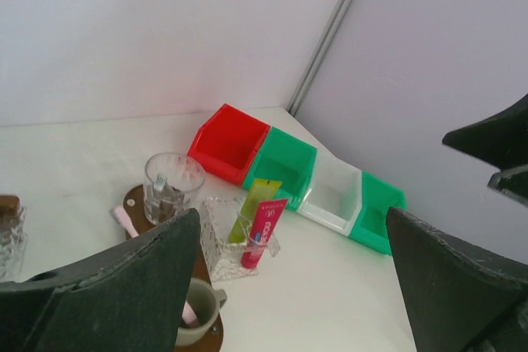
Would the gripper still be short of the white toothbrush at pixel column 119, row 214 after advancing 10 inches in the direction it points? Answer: Nope.
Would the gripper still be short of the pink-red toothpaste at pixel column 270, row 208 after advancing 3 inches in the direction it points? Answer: Yep.
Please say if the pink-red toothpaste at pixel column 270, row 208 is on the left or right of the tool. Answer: Left.
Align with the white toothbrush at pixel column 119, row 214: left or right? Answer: Left.
